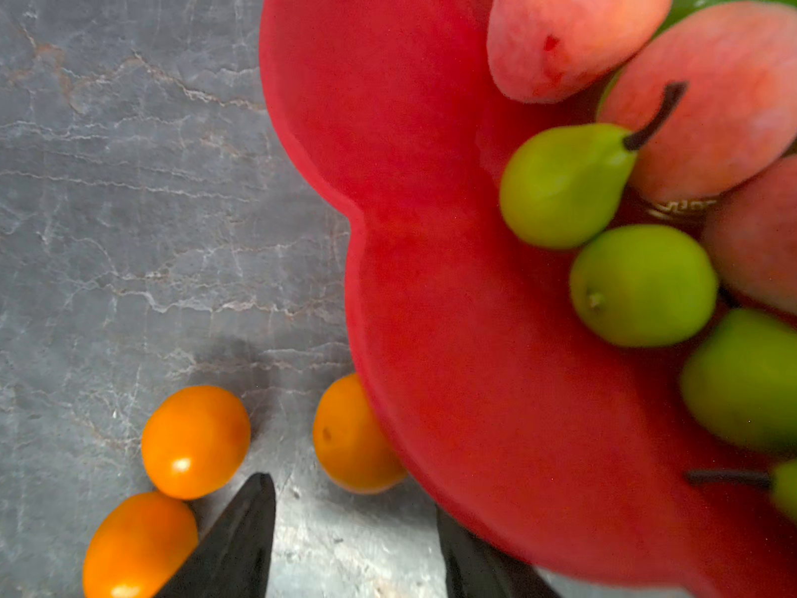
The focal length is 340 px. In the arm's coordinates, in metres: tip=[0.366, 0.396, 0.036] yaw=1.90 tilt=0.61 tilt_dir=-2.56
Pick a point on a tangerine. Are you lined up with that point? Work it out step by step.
Tangerine: at (351, 434)
Going straight down, the gripper lands at: (356, 489)
Gap right in the picture: about 0.000 m
Gap up in the picture: about 0.015 m
Picture right, in the arm's axes = (cos(yaw), sin(yaw)) = (cos(1.90), sin(1.90)) = (-0.323, 0.946)
Picture up, in the arm's axes = (-sin(yaw), cos(yaw)) = (-0.946, -0.323)
Move = gap right * picture right + gap up * picture up = 0.000 * (-0.323, 0.946) + 0.015 * (-0.946, -0.323) = (-0.014, -0.005) m
Target = tip + move = (0.366, 0.396) + (-0.014, -0.005) = (0.352, 0.391) m
Length of the move = sqrt((-0.014)^2 + (-0.005)^2) = 0.015 m
Lined up (within 0.02 m)? 0.015 < 0.02, so yes
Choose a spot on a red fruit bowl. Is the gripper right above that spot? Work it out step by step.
Red fruit bowl: at (404, 269)
Going straight down, the gripper lands at: (356, 489)
Gap right in the picture: about 0.015 m
Gap up in the picture: about 0.055 m
Picture right, in the arm's axes = (cos(yaw), sin(yaw)) = (cos(1.90), sin(1.90)) = (-0.323, 0.946)
Picture up, in the arm's axes = (-sin(yaw), cos(yaw)) = (-0.946, -0.323)
Move = gap right * picture right + gap up * picture up = 0.015 * (-0.323, 0.946) + 0.055 * (-0.946, -0.323) = (-0.057, -0.004) m
Target = tip + move = (0.366, 0.396) + (-0.057, -0.004) = (0.309, 0.392) m
Length of the move = sqrt((-0.057)^2 + (-0.004)^2) = 0.057 m
Lined up (within 0.02 m)? 0.057 >= 0.02, so no
